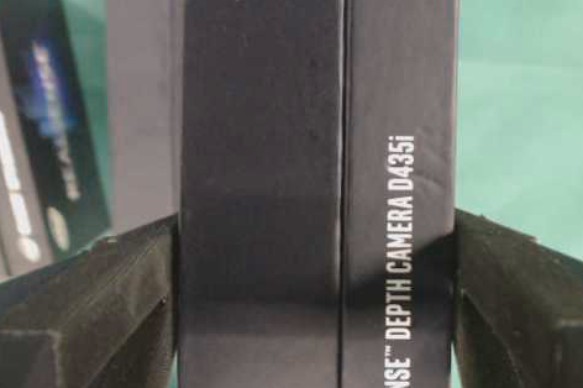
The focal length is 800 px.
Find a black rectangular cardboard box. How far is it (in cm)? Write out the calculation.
Location: (260, 214)
Edges: (182, 182), (341, 184)
Apparent size = √((341 - 182)² + (184 - 182)²) = 159 px
Physical size ≈ 2.6 cm
Distance = focal length · physical size / apparent size = 800 · 2.6 / 159 = 13.1 cm
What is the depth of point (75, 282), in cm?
11.2
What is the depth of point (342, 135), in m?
0.13
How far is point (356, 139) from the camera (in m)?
0.13
